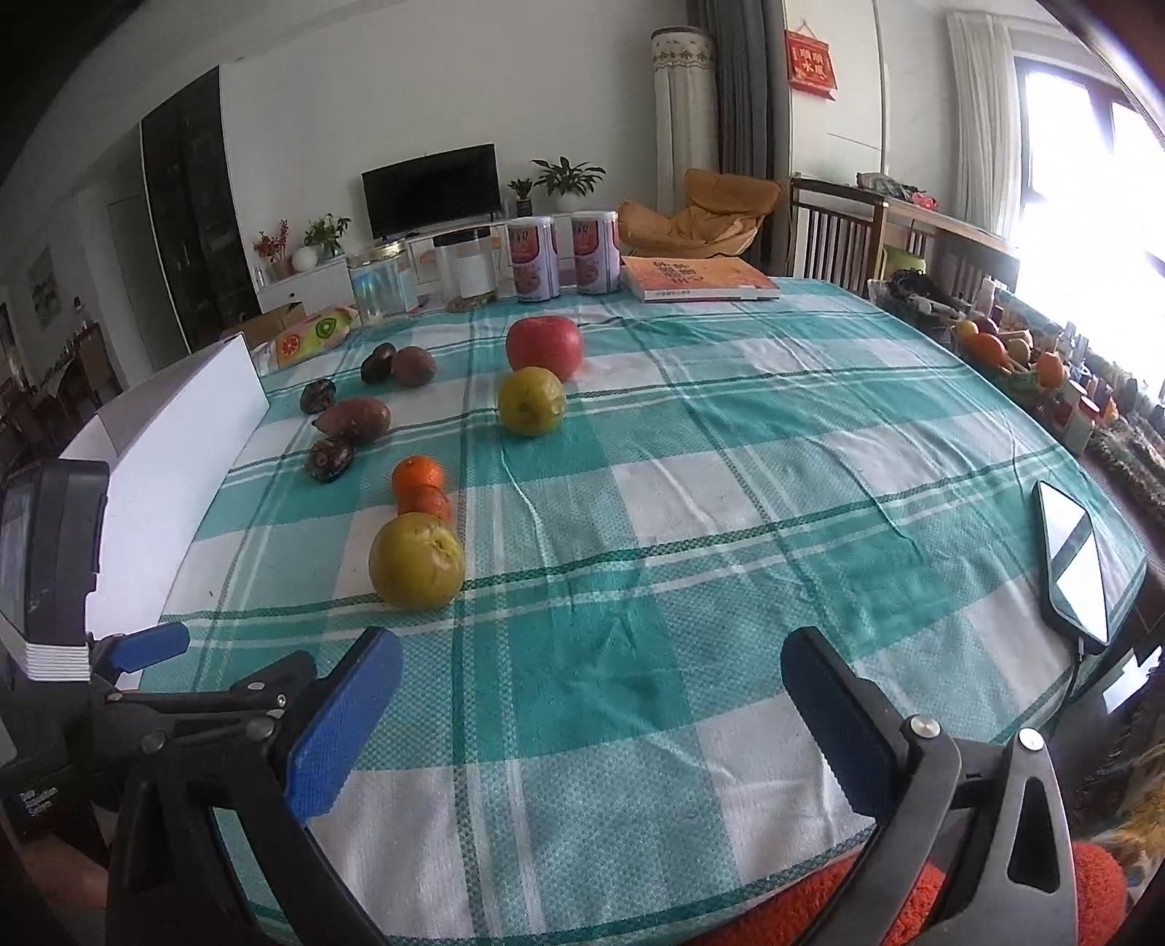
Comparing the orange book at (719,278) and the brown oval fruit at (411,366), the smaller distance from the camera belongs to the brown oval fruit.
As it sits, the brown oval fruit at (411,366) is 0.03 m tall.
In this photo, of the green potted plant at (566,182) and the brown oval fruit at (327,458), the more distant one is the green potted plant.
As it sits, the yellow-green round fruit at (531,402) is 0.04 m tall.
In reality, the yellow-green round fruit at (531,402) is 0.05 m wide.
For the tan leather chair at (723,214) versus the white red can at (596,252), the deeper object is the tan leather chair.
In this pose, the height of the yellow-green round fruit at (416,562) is 0.05 m.
